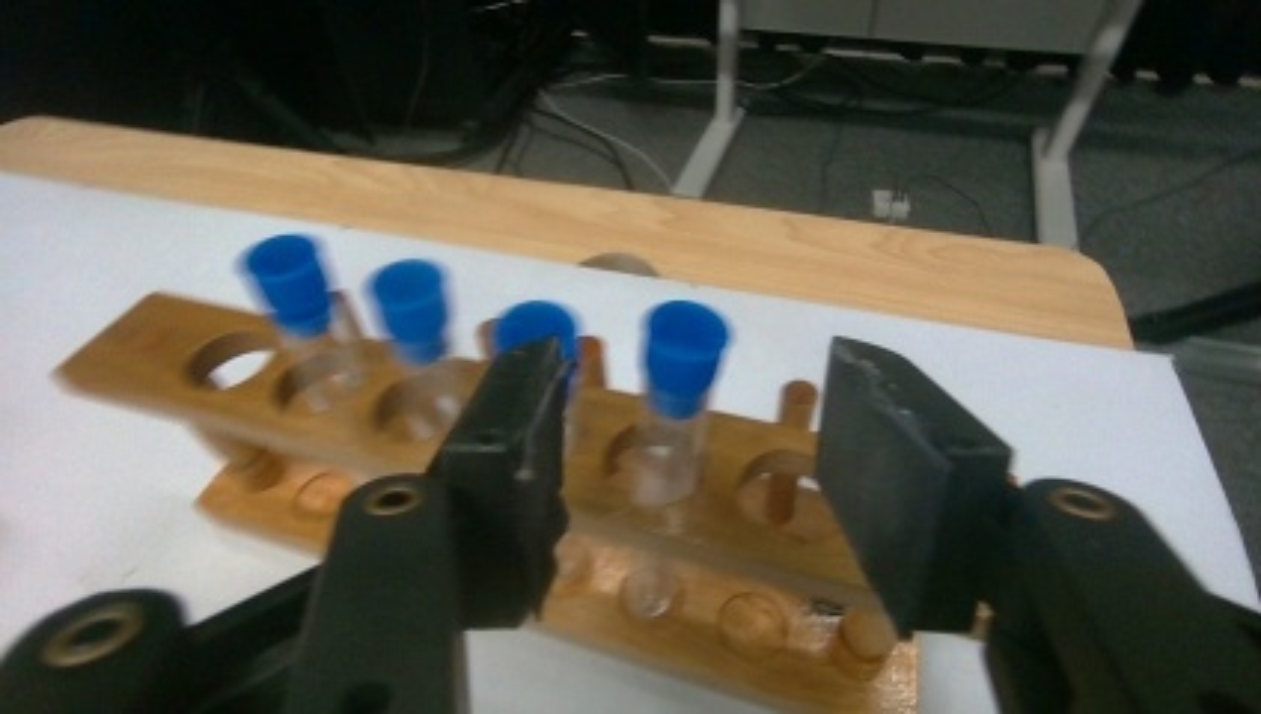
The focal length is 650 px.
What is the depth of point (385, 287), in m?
0.133
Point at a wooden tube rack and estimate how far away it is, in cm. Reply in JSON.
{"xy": [747, 635], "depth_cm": 18.5}
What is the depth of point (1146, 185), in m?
1.419
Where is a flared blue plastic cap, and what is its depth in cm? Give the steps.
Position in the image: (688, 334)
Edge pixels: (687, 301), (687, 417)
Span in pixels = 417 - 301 = 116 px
Physical span ≈ 2.2 cm
Distance = focal length × physical span / span in pixels = 650 × 2.2 / 116 = 12.3 cm
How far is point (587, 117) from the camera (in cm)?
176.7
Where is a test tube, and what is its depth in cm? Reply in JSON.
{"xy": [281, 263], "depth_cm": 13.5}
